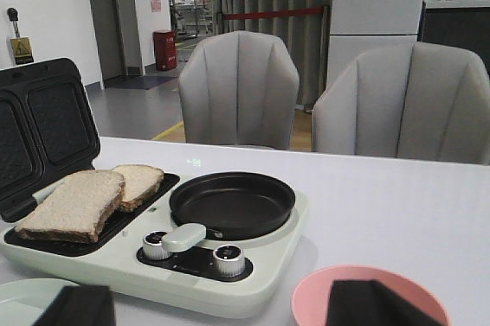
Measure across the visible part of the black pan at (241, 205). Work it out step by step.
Physical span ≈ 15.6 cm
Edge pixels: (170, 206), (293, 206)
Apparent span = 293 − 170 = 123 px
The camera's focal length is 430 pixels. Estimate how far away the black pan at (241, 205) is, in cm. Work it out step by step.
Distance = focal length × physical span / apparent span = 430 × 15.6 / 123 = 54.5 cm
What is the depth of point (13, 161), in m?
0.570
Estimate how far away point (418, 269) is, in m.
0.526
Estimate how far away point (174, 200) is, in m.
0.564
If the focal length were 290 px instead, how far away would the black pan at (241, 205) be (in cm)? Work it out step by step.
Distance = focal length × physical span / apparent span = 290 × 15.6 / 123 = 36.8 cm
